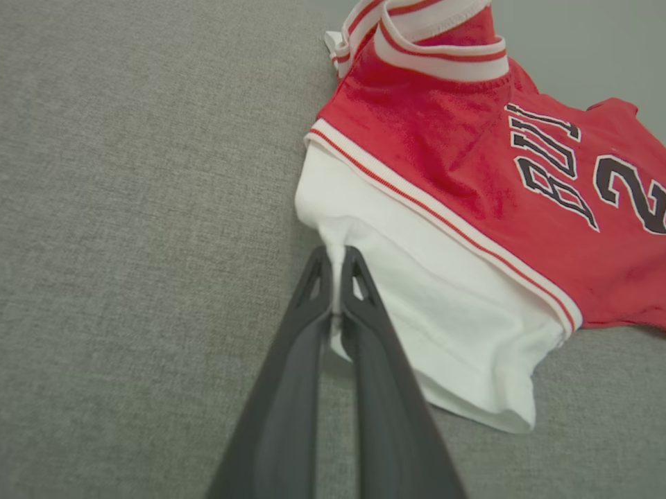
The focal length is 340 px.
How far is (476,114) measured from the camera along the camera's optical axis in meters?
0.192

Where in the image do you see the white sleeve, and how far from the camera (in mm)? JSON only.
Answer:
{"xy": [436, 312], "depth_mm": 146}

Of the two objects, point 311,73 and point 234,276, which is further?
point 311,73

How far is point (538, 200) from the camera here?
8.38 inches

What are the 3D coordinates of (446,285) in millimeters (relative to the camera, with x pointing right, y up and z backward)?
(50, -16, -151)

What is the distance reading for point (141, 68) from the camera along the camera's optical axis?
0.176 m

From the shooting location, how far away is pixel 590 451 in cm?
14.6

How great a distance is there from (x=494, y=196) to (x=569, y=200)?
6.7 centimetres

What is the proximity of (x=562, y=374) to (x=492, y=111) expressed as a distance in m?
0.146

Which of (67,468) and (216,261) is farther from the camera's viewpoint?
(216,261)

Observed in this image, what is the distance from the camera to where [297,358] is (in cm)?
6.7

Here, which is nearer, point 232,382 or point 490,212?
point 232,382

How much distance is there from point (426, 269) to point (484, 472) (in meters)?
0.081

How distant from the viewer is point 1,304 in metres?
0.103

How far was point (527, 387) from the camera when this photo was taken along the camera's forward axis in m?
0.143

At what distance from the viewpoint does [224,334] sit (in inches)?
4.77

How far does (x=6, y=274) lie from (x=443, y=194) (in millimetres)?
195

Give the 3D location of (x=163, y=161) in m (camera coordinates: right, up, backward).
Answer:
(-0.076, 0.040, -0.148)
